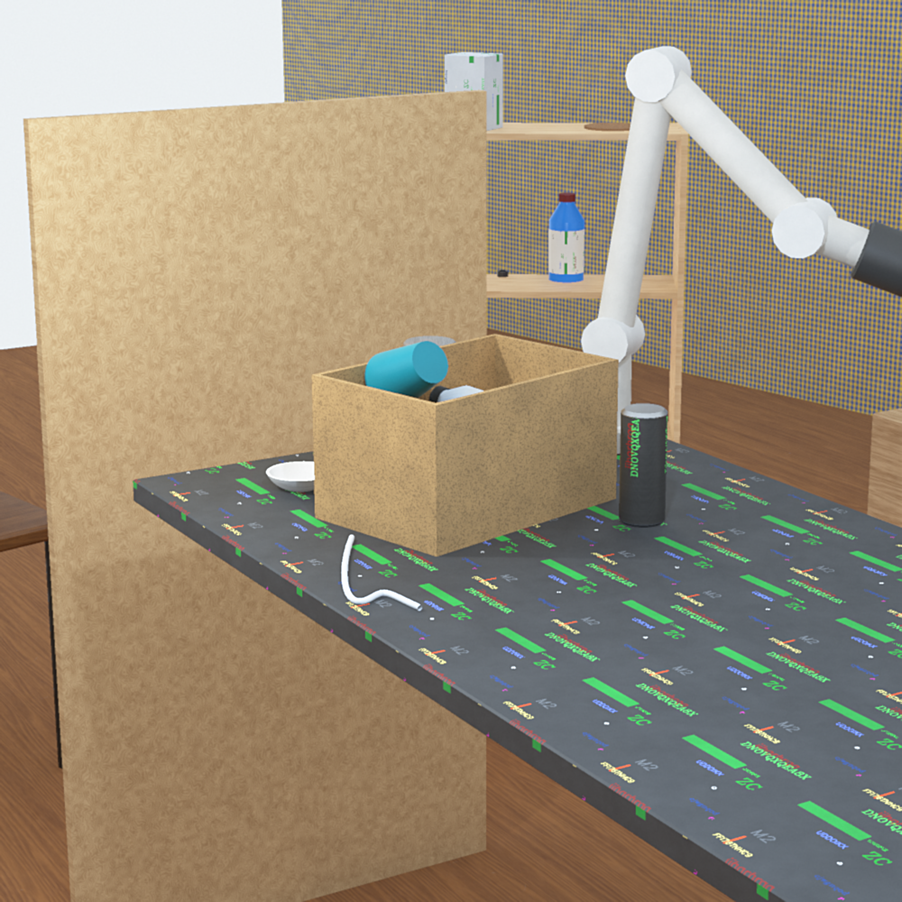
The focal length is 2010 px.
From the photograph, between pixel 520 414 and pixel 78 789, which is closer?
pixel 520 414

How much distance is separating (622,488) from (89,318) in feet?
2.723

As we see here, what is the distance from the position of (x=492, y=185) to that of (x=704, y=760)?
541.9 cm

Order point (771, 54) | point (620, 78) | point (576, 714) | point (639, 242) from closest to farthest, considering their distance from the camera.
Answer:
point (576, 714)
point (639, 242)
point (771, 54)
point (620, 78)

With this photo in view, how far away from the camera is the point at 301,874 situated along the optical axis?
10.126 feet

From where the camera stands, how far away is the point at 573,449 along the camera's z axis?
7.591ft

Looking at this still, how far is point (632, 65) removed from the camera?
95.57 inches

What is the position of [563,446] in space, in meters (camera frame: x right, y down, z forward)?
(0.129, -0.005, 2.300)

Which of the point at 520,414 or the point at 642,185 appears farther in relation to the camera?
the point at 642,185

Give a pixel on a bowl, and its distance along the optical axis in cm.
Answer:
[293,475], 246.0 cm

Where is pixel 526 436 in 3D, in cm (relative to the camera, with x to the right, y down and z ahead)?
(8.5, -1.7, 225.1)

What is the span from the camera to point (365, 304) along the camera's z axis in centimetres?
291.0

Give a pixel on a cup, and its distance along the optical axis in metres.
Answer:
[408,369], 2.265 metres

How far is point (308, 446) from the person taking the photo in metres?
2.916

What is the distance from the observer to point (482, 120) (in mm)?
2939

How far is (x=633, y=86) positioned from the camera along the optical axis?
95.81 inches

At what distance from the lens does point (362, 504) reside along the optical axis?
225.5 cm

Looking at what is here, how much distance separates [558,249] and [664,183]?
289.9 centimetres

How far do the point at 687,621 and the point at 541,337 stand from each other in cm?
496.5
